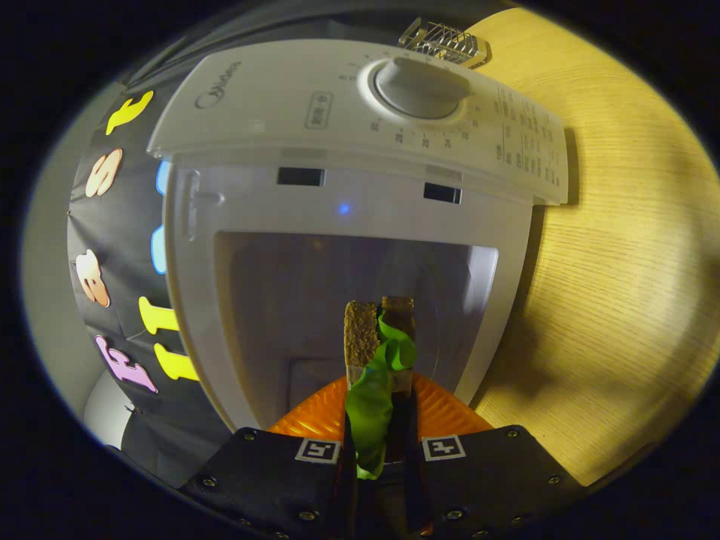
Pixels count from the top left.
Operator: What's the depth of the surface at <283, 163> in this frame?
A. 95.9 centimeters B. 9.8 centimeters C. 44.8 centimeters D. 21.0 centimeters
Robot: B
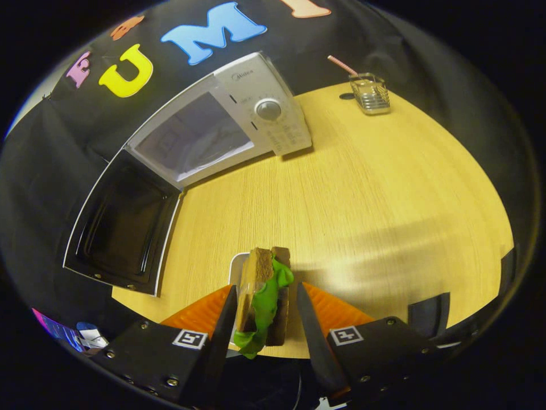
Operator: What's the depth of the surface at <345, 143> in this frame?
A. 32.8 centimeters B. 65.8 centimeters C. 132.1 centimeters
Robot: A
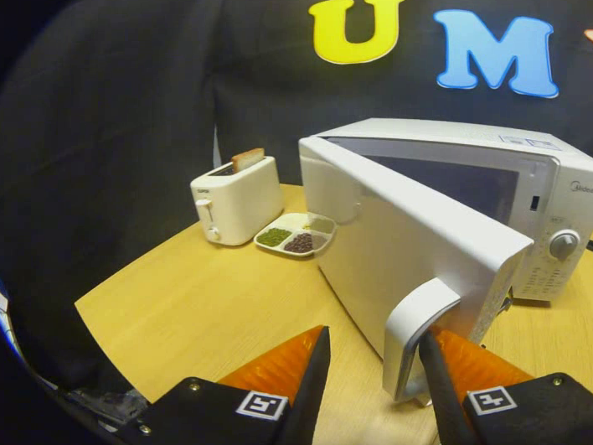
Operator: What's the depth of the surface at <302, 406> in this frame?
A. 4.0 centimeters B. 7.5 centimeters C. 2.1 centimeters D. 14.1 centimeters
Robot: B
